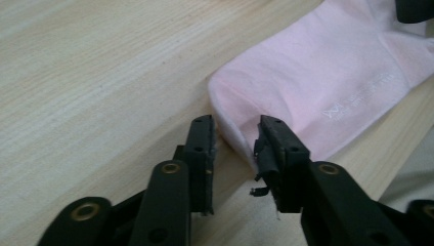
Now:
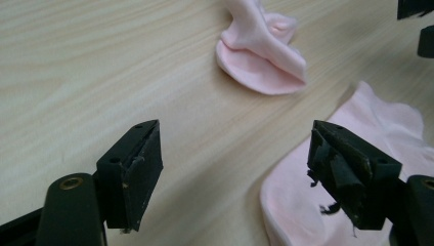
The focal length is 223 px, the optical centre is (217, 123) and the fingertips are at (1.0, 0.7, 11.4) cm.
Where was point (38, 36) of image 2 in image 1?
out of view
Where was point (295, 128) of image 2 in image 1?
[269, 28]
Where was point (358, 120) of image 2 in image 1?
[348, 14]
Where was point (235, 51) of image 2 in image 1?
out of view
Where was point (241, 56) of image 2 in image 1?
out of view
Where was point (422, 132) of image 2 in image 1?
[425, 29]
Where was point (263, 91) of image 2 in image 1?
out of view
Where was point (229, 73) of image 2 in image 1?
out of view
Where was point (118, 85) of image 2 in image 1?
out of view
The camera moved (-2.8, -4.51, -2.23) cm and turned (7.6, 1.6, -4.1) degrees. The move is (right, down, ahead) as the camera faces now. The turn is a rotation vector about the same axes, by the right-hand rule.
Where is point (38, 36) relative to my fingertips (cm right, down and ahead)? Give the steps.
In image 1: out of view, so can't triangulate
Estimated depth ≈ 15.6 cm
Right of the camera ≈ -12.7 cm
Down from the camera ≈ -6.1 cm
Offset = (right, down, depth) − fingertips = (-12.7, -6.1, 15.6) − (1.0, 0.7, 11.4) = (-13.7, -6.8, 4.2) cm
Between the fingers? no
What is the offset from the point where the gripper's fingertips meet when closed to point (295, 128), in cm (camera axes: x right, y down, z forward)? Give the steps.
In image 1: (269, 28)
Lens distortion: small
Corrected for the turn = (269, 28) rotated by (-7.6, -1.6, 4.1) degrees = (266, 65)
Shift in y = 65 − 128 = -63 px
Pixels from centre = 65 − 123 = -58 px
Depth = (focal length × move down − pixels from centre × move ahead) ÷ shift = (223 × (-4.51) − (-58) × (-2.23)) ÷ (-63) = (-1005.73 − 129.34) ÷ (-63) = -1135.07 ÷ (-63) = 18.0 cm
Right of the camera = (x − centre x) × depth ÷ focal length = (295 − 217) × 18.0 ÷ 223 = 6.3 cm
Down from the camera = (y − centre y) × depth ÷ focal length = (128 − 123) × 18.0 ÷ 223 = 0.4 cm
Offset = (right, down, depth) − fingertips = (6.3, 0.4, 18.0) − (1.0, 0.7, 11.4) = (5.3, -0.3, 6.6) cm
Between the fingers? no
